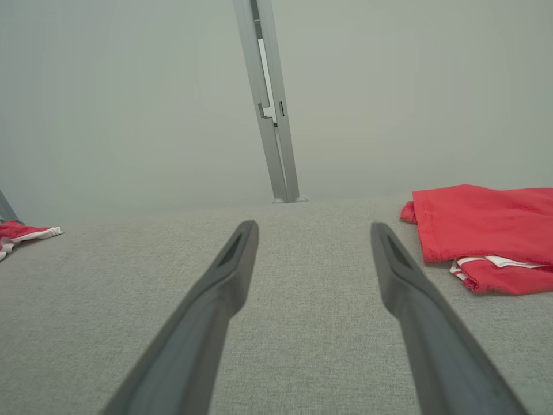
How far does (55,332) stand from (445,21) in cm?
83.4

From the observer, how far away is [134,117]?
32.03 inches

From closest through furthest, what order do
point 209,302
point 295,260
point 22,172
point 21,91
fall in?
point 209,302
point 295,260
point 21,91
point 22,172

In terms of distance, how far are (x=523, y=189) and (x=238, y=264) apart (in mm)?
415

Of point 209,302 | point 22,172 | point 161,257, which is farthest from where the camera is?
point 22,172

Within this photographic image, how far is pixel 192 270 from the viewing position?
36.0 centimetres

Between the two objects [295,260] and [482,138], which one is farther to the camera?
[482,138]

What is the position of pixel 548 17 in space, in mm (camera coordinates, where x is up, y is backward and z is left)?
(403, -519, -571)

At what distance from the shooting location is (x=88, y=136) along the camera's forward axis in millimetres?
871

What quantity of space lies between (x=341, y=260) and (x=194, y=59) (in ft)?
2.088

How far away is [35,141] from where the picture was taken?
0.914 m

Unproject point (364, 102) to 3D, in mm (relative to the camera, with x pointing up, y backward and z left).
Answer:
(256, -673, -213)

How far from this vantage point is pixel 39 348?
0.296 m

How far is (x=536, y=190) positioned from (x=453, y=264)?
0.555ft

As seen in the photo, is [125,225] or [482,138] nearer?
[125,225]

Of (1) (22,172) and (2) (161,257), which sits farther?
(1) (22,172)

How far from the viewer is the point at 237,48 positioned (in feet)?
2.229

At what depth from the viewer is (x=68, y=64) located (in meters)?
0.780

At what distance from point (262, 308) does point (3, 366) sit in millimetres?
258

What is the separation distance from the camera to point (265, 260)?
0.351m

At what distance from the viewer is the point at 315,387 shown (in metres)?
0.210

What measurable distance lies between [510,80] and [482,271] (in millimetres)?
592

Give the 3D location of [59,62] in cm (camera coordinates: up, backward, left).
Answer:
(38.5, -78.2, 57.4)
